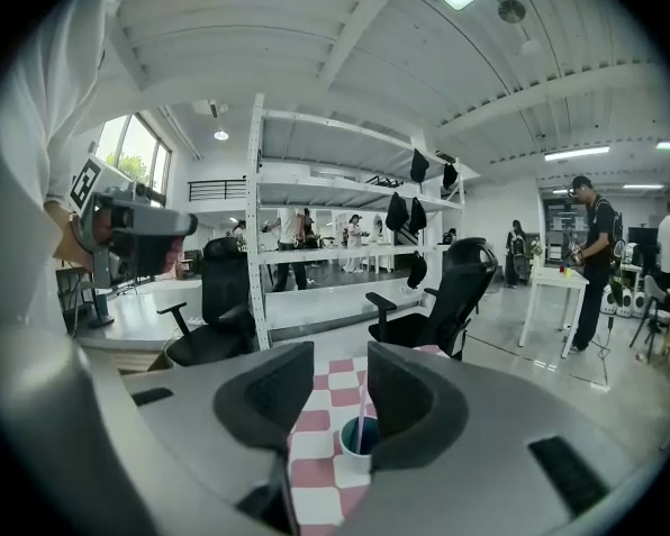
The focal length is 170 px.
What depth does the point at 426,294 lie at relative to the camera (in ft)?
4.374

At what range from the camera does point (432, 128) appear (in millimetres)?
1806

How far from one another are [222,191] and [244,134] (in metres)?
2.363

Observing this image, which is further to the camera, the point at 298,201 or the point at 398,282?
the point at 398,282

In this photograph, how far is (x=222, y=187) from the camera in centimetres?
557.6

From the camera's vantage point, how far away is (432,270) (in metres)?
1.945

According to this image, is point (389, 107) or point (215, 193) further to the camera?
point (215, 193)

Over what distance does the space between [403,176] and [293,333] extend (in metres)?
2.135

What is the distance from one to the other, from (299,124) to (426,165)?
966 mm

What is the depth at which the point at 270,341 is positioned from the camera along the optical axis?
1457mm

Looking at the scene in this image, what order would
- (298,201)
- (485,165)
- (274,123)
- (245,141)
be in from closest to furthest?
(274,123), (298,201), (485,165), (245,141)

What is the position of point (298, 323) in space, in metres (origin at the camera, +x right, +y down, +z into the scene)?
(-0.210, 0.316, 0.936)

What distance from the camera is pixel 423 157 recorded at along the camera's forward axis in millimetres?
1060

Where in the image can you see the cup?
[358,444]

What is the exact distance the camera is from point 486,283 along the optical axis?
2.414 ft

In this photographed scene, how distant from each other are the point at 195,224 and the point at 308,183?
82.4 cm

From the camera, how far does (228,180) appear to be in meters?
5.447

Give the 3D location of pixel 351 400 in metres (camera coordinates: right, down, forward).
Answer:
(0.042, 0.364, 0.396)
